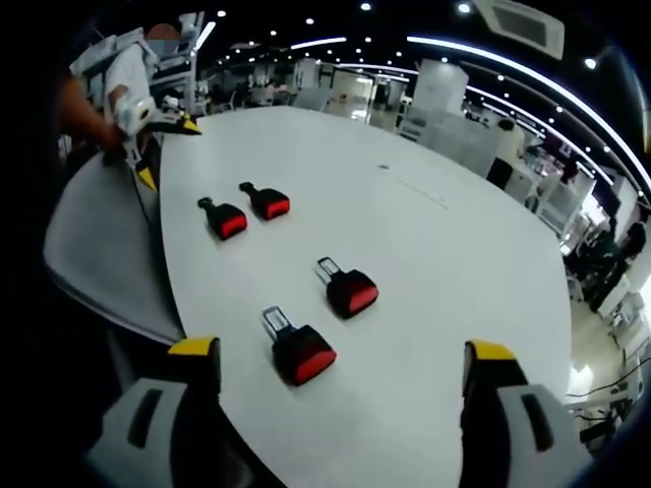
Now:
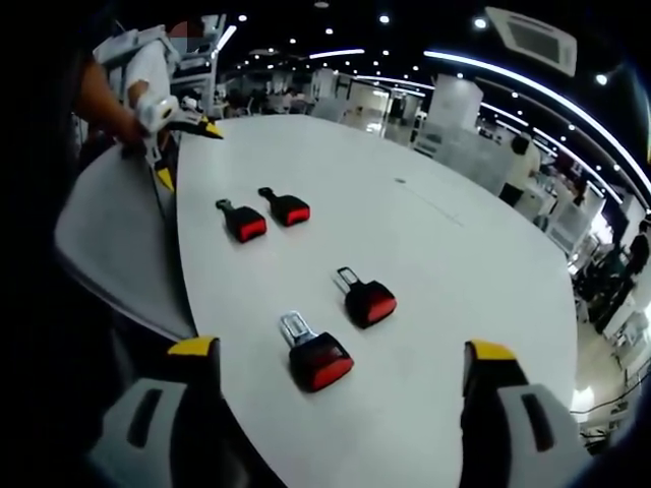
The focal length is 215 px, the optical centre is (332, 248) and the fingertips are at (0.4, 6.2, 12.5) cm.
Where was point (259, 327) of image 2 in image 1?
[244, 323]
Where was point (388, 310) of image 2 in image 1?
[369, 299]
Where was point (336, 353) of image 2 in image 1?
[317, 345]
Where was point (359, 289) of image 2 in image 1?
[340, 279]
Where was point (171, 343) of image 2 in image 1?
[163, 345]
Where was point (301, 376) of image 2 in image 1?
[285, 370]
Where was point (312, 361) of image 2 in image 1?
[294, 354]
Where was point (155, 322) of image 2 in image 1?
[143, 327]
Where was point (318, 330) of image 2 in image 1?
[300, 323]
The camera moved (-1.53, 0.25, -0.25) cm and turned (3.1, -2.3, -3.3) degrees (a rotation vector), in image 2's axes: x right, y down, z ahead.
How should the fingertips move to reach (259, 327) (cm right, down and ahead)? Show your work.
Same point in image 1: (244, 323)
Lens distortion: too large to triangulate
Estimated depth: about 21.7 cm
Right of the camera: about -8.1 cm
Down from the camera: about 8.8 cm
Offset = (right, down, depth) - fingertips = (-8.1, 8.8, 21.7) - (0.4, 6.2, 12.5) = (-8.5, 2.6, 9.2) cm
Between the fingers? no
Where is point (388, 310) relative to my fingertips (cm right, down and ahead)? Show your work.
Same point in image 1: (369, 299)
Lens distortion: too large to triangulate
Estimated depth: about 23.9 cm
Right of the camera: about 6.5 cm
Down from the camera: about 7.3 cm
Offset = (right, down, depth) - fingertips = (6.5, 7.3, 23.9) - (0.4, 6.2, 12.5) = (6.1, 1.1, 11.4) cm
Between the fingers? no
